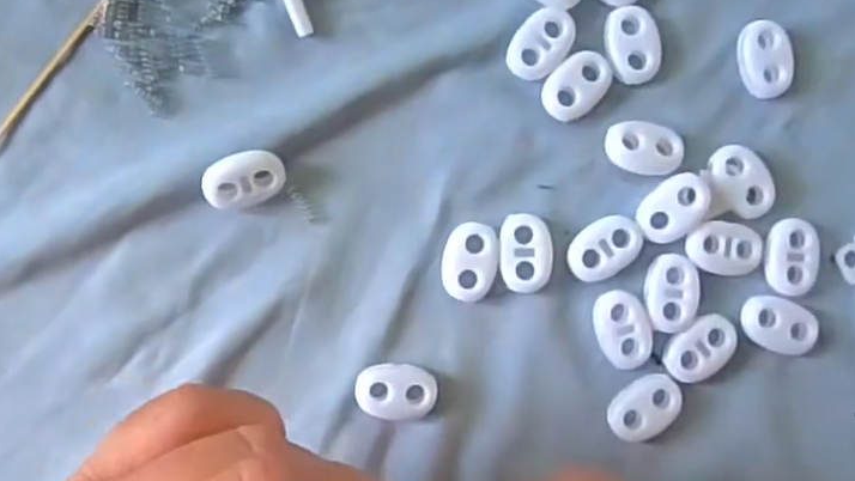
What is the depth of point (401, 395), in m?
0.23
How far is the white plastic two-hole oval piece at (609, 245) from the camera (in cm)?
23.2
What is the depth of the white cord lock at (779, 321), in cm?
23.7
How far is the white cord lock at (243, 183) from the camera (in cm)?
22.5
